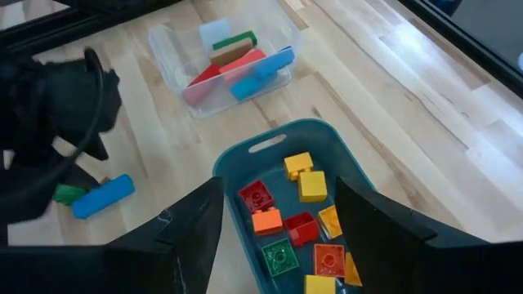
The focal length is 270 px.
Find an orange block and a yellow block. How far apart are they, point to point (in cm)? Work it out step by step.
Orange block: pixel (267, 224), depth ≈ 29.8 cm
Yellow block: pixel (311, 180), depth ≈ 32.0 cm
Offset in the image plane ≈ 7.1 cm
Depth offset = 32.0 - 29.8 = 2.2 cm
Total distance = sqrt(offset in the image plane^2 + depth offset^2) = sqrt(7.1^2 + 2.2^2) = 7.4 cm
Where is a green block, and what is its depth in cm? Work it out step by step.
Position in the image: (279, 251)
Opposite edges: (274, 243), (285, 271)
Size in pixels = sqrt((285 - 274)^2 + (271 - 243)^2) = 30 px
Physical size ≈ 3.1 cm
Depth = focal length * physical size / size in pixels = 270 * 3.1 / 30 = 27.9 cm
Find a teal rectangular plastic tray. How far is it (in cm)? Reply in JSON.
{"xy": [243, 166], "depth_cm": 32.1}
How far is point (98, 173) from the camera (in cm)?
37.6
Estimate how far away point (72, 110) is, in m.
0.229
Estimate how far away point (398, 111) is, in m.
0.395
